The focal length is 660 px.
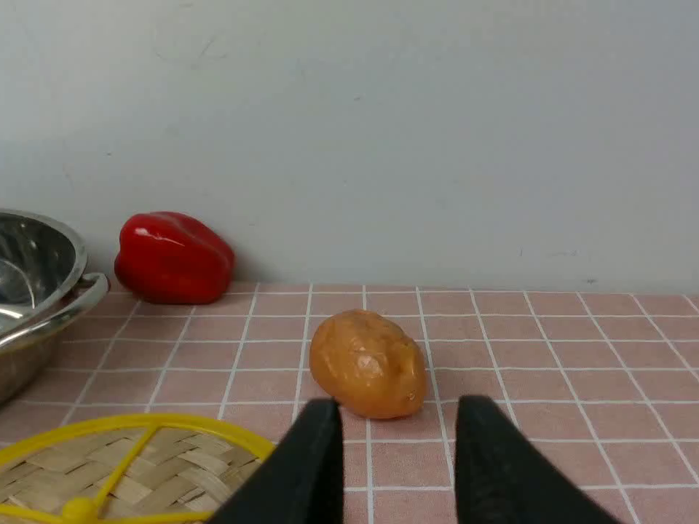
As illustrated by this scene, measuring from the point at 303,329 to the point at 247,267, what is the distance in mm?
110

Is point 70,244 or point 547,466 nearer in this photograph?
point 547,466

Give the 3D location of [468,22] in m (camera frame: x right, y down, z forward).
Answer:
(0.094, -0.189, 0.521)

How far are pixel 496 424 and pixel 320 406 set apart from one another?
29mm

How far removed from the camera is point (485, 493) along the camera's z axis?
97mm

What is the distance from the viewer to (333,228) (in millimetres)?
599

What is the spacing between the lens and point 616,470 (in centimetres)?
38.6

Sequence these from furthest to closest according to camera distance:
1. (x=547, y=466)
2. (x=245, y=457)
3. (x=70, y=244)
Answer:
(x=70, y=244) > (x=245, y=457) > (x=547, y=466)

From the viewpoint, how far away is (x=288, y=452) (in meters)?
0.094

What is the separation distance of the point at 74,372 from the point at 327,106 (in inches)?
11.21

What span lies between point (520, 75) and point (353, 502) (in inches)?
14.14

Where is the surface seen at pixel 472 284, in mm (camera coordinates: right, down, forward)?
(116, 22, 617)

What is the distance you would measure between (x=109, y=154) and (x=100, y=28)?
0.102 m

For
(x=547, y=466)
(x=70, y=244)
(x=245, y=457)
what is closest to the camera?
(x=547, y=466)

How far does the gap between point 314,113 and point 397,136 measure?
2.84 inches

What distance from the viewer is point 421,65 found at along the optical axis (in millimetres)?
535

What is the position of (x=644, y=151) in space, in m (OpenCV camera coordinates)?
(0.252, -0.094, 0.556)

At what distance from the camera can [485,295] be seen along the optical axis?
0.595m

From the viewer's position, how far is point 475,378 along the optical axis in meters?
0.474

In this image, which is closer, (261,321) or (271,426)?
(271,426)

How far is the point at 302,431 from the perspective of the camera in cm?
10.0

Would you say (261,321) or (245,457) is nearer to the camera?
(245,457)

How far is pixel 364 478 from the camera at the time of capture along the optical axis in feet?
1.246
